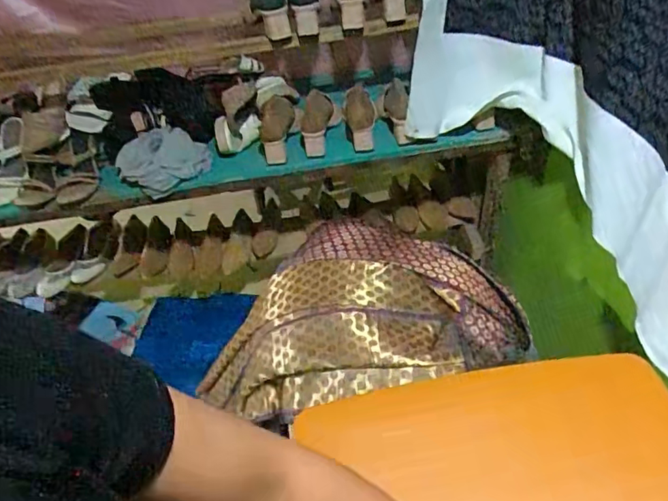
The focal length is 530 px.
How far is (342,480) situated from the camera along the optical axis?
1.320ft

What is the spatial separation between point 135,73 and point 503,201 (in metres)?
1.02

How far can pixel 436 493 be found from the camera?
638 mm

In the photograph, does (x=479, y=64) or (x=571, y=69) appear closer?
(x=571, y=69)

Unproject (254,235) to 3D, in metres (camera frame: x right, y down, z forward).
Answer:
(-0.246, -0.045, 1.662)

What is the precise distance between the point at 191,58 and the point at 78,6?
1.180ft

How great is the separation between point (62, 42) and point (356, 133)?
93.0 cm

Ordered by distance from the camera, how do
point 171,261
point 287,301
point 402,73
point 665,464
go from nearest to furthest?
1. point 665,464
2. point 287,301
3. point 402,73
4. point 171,261

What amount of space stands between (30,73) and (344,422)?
128.9cm

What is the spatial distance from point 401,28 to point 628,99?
565mm

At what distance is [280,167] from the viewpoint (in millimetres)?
1277

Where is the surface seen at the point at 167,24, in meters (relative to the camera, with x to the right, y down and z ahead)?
(-0.397, -0.540, 1.287)

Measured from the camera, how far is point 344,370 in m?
0.89

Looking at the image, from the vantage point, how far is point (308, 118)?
1321 mm

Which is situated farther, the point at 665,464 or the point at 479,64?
the point at 479,64

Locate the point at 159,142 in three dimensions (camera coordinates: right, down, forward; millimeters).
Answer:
(-430, -267, 1334)

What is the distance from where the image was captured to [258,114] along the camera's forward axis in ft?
4.44

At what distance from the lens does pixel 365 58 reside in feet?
4.81

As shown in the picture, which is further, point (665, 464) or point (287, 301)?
point (287, 301)

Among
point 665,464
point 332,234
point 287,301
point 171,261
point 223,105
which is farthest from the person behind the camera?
point 171,261

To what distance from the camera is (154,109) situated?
1.34 meters

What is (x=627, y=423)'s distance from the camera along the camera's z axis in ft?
2.10

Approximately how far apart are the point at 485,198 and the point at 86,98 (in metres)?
1.11
